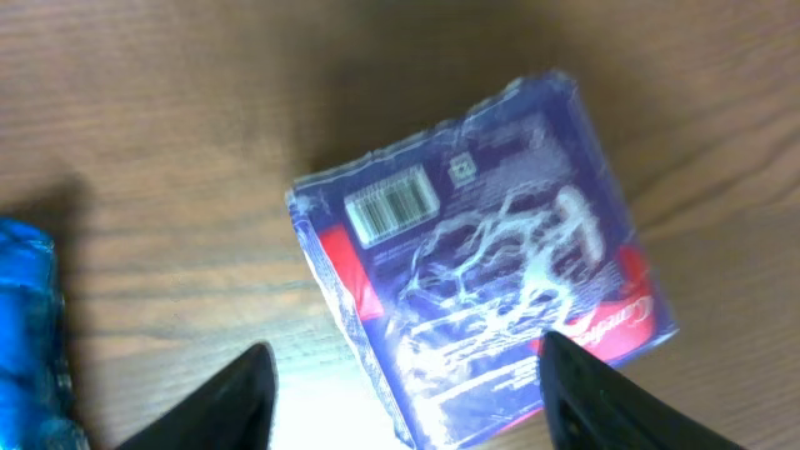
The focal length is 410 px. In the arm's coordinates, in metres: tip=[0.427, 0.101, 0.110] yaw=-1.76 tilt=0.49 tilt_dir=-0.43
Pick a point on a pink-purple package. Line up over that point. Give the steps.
Pink-purple package: pixel (465, 230)
Spot straight below the gripper: (376, 321)
Offset right in the picture ≈ 0.034 m
Offset up in the picture ≈ 0.035 m
Picture right, in the arm's axes = (cos(yaw), sin(yaw)) = (cos(-1.76), sin(-1.76)) = (-0.188, -0.982)
Picture up, in the arm's axes = (-sin(yaw), cos(yaw)) = (0.982, -0.188)
Move = offset right × picture right + offset up × picture up = 0.034 × (-0.188, -0.982) + 0.035 × (0.982, -0.188) = (0.028, -0.040) m
Goal = tip + move = (0.427, 0.101) + (0.028, -0.040) = (0.455, 0.061) m
Length of the move = √(0.028² + (-0.040)²) = 0.049 m
Lined up already (within 0.02 m)? 0.049 ≥ 0.02, so no
